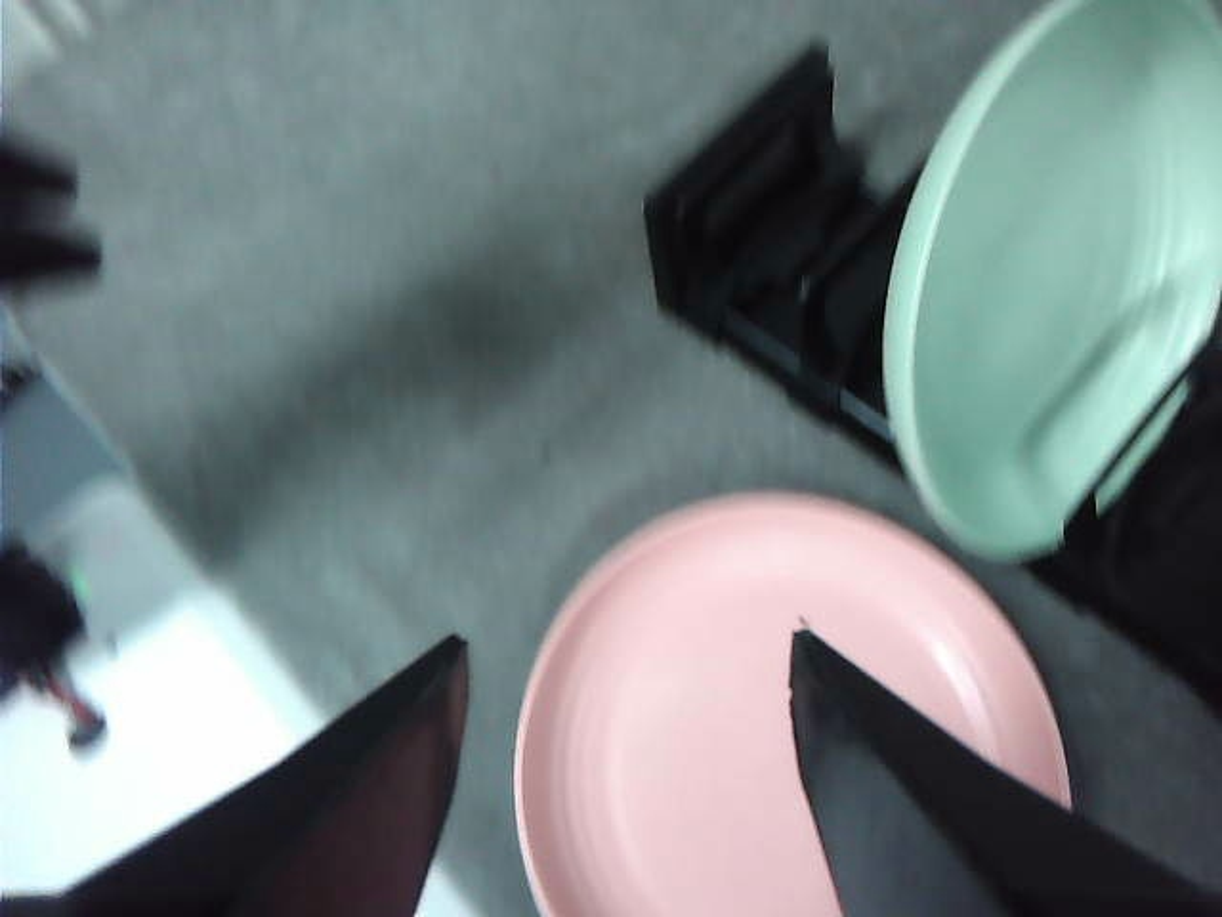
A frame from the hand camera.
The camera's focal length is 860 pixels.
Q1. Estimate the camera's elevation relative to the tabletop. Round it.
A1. about 37 cm

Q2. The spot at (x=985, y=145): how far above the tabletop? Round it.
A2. about 15 cm

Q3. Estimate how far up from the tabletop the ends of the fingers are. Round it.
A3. about 25 cm

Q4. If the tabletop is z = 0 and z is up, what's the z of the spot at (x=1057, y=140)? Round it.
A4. about 13 cm

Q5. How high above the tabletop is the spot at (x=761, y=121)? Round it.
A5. about 8 cm

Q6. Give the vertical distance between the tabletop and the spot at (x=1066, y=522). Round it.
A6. about 4 cm

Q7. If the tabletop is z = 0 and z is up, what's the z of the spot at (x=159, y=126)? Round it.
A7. about 0 cm

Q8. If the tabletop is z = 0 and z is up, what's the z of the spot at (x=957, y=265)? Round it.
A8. about 13 cm

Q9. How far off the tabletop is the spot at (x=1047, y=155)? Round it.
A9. about 13 cm

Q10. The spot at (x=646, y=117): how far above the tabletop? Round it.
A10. about 0 cm

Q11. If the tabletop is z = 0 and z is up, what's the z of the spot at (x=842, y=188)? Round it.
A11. about 3 cm

